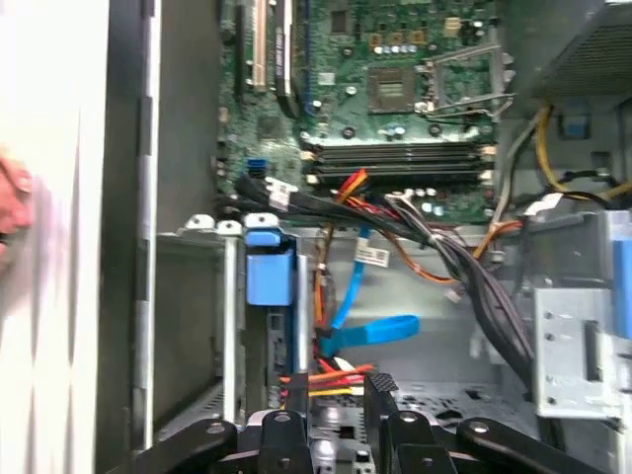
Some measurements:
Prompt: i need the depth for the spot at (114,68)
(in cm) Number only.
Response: 20.4

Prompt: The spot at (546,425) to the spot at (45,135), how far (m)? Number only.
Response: 0.490

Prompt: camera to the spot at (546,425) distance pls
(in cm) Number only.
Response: 20.1

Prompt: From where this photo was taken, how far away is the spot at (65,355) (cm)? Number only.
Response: 38.4

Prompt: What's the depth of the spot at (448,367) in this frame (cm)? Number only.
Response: 34.3

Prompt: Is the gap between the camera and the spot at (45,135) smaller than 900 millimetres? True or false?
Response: true

